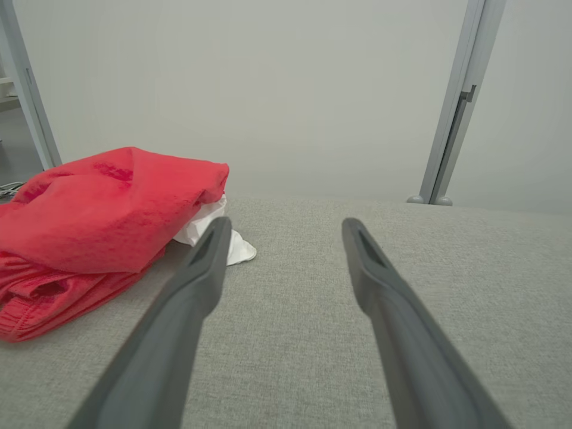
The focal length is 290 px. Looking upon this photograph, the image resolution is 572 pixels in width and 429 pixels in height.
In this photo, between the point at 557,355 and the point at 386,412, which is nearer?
the point at 386,412

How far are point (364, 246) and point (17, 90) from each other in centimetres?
105.3

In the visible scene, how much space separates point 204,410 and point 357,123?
0.607 m

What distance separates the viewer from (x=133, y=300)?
10.12 inches

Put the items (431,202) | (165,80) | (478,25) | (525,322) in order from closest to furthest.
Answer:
1. (525,322)
2. (478,25)
3. (165,80)
4. (431,202)

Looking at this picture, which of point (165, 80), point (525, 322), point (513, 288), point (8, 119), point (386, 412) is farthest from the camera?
point (8, 119)

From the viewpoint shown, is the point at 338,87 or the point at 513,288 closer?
the point at 513,288

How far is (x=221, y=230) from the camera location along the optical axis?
0.095m

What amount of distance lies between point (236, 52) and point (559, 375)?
0.690 m

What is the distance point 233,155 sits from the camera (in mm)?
735

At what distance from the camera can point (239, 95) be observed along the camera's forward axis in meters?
0.659

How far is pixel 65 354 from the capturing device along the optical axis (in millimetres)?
216

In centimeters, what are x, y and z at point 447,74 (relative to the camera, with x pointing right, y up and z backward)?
(32.9, 28.5, -57.1)

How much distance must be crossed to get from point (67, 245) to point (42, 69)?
758 mm

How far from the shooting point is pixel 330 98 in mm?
630

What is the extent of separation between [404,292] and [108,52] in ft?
2.698

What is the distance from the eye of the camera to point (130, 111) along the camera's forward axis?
71.9 centimetres

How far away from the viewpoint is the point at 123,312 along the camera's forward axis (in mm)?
246

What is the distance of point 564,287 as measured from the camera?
261 millimetres

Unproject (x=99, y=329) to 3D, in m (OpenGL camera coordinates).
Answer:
(-0.146, -0.091, -0.233)

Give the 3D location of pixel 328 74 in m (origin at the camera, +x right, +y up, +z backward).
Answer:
(0.089, 0.297, -0.608)

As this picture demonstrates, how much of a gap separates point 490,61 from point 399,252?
50.9 centimetres

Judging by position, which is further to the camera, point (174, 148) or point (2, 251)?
point (174, 148)
